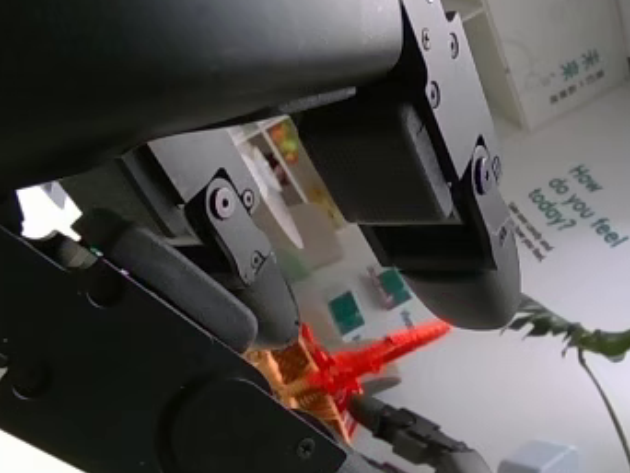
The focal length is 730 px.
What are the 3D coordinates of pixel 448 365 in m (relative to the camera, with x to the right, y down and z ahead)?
(0.621, 0.600, 3.329)

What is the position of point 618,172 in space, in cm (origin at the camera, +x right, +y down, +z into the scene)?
(156.1, -33.4, 363.0)

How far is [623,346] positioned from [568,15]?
2466 millimetres

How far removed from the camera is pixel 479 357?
10.720ft

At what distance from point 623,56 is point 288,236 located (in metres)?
2.38

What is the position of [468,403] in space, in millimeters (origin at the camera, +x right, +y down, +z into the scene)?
(673, 734, 3117)

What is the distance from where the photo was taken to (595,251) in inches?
131.65

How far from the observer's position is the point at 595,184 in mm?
3646

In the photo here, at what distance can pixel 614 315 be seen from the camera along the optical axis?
304.7 cm

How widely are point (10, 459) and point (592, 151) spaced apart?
3879 millimetres

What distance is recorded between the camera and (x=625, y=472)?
8.350 ft

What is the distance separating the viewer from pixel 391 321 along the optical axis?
372.4 cm

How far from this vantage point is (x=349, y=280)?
13.469 ft

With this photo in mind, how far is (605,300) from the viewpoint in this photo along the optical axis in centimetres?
312.5

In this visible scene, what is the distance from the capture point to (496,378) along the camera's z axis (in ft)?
10.29
